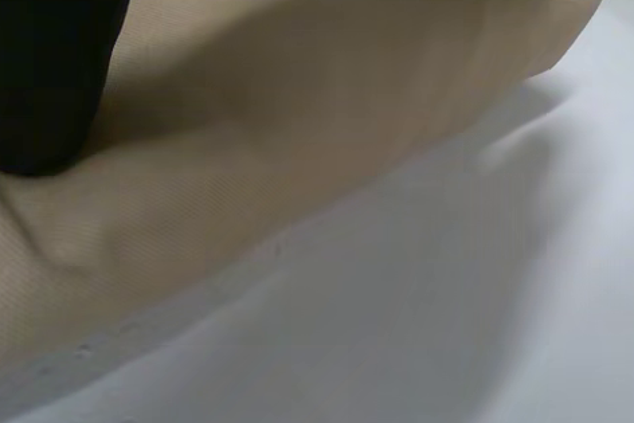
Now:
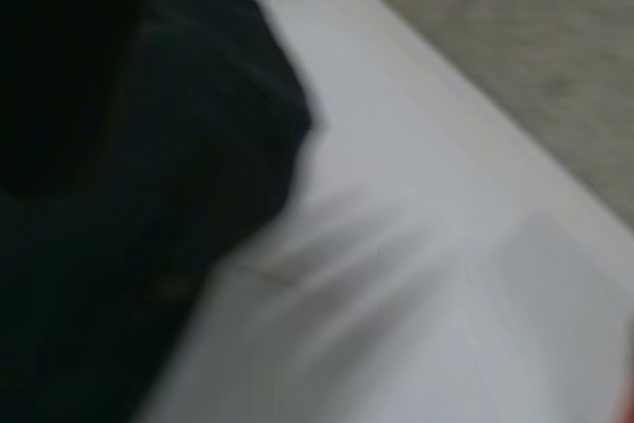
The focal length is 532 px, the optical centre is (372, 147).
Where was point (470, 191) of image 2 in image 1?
[599, 52]
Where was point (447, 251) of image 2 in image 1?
[577, 119]
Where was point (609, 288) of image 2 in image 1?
out of view
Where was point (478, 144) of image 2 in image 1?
[600, 6]
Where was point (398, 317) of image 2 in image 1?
[501, 209]
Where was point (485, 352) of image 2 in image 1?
out of view
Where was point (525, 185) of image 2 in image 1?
out of view
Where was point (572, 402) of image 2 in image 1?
out of view
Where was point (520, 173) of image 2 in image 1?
out of view
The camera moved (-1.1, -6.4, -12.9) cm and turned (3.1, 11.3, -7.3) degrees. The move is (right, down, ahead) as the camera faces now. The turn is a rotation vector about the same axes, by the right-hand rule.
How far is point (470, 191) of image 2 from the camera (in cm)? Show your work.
Same point in image 1: (599, 52)
Lens distortion: small
Corrected for the turn = (599, 52) rotated by (-3.1, -11.3, 7.3) degrees = (490, 107)
Shift in y = 107 − 191 = -84 px
Pixels from centre = 107 − 147 = -40 px
Depth = (focal length × move down − pixels from centre × move ahead) ÷ shift = (532 × (-6.4) − (-40) × (-12.9)) ÷ (-84) = (-3404.8 − 516) ÷ (-84) = -3920.8 ÷ (-84) = 46.7 cm
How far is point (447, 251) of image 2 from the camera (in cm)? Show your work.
Same point in image 1: (577, 119)
Lens distortion: small
Corrected for the turn = (577, 119) rotated by (-3.1, -11.3, 7.3) degrees = (464, 167)
Shift in y = 167 − 251 = -84 px
Pixels from centre = 167 − 147 = 20 px
Depth = (focal length × move down − pixels from centre × move ahead) ÷ shift = (532 × (-6.4) − 20 × (-12.9)) ÷ (-84) = (-3404.8 − (-258)) ÷ (-84) = -3146.8 ÷ (-84) = 37.5 cm
